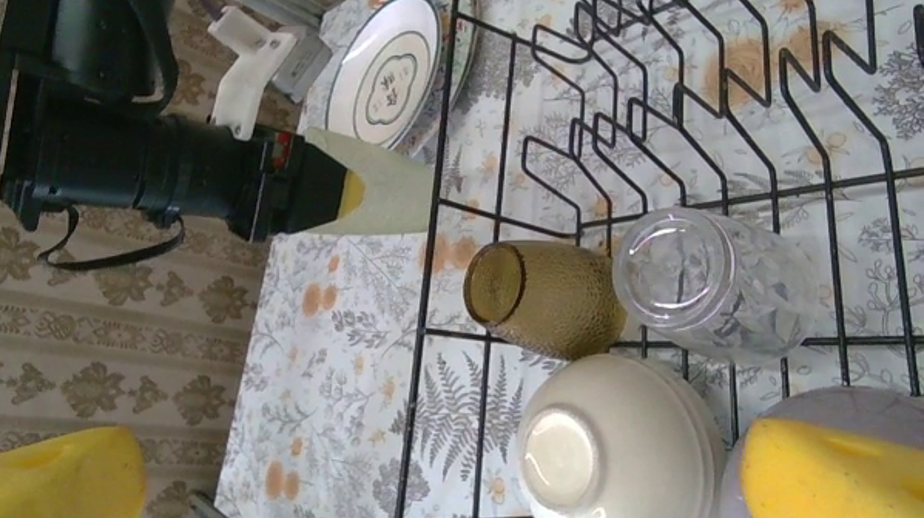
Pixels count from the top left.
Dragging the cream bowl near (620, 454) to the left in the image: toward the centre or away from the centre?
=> toward the centre
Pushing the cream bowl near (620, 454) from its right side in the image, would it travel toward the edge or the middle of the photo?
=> the middle
